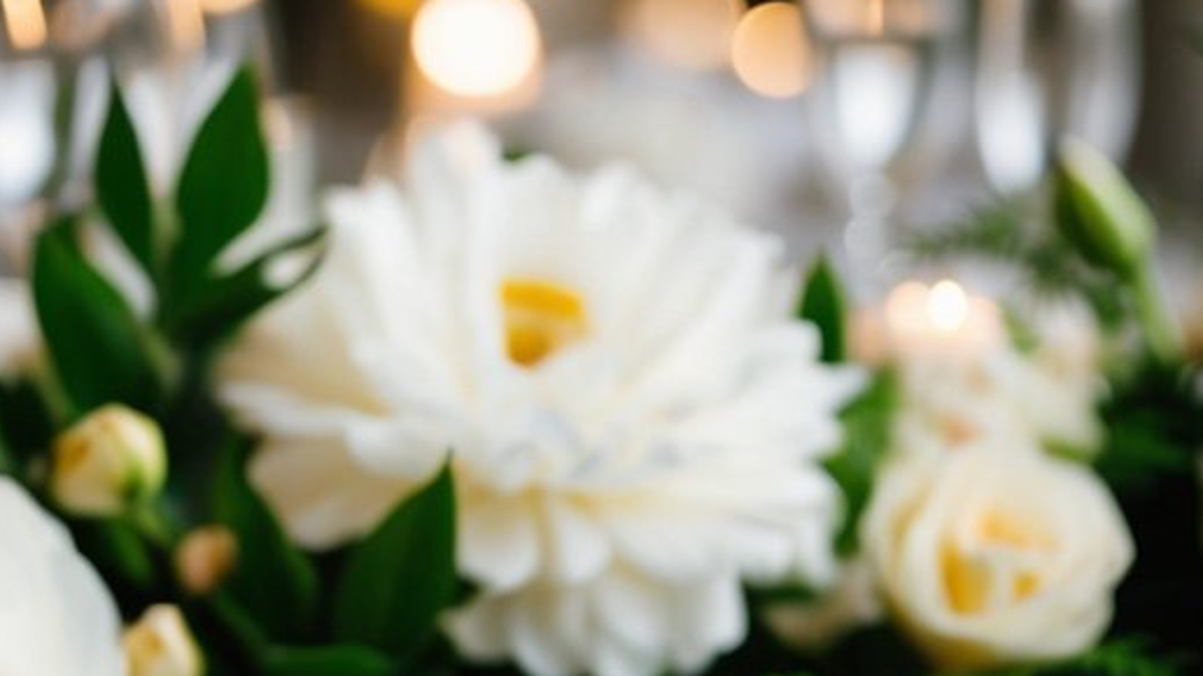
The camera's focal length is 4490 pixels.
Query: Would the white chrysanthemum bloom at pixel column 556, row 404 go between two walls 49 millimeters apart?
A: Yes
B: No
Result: B
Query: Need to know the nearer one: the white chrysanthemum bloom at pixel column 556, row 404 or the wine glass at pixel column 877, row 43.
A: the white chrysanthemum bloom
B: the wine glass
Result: A
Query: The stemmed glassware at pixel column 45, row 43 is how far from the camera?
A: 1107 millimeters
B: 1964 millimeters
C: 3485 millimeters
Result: A
